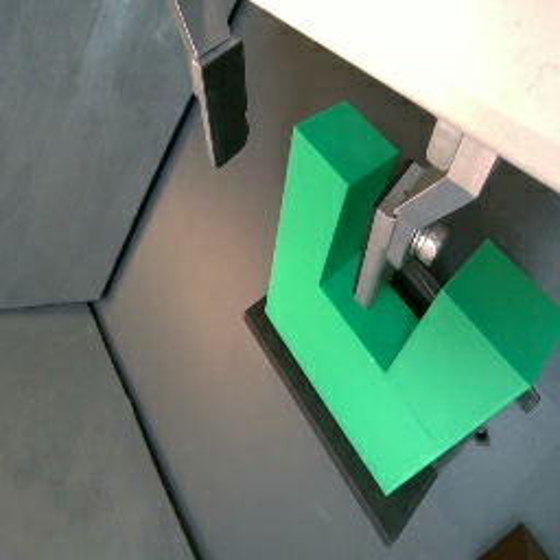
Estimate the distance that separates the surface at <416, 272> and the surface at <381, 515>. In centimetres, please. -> Somewhere around 9.1cm.
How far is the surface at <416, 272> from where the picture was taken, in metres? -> It's roughly 0.150m from the lens.
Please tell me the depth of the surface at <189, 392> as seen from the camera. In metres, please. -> Somewhere near 0.281m.
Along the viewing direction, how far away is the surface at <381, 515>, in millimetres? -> 166mm.
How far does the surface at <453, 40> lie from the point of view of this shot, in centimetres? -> The depth is 6.1cm.
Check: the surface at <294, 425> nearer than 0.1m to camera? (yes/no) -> no
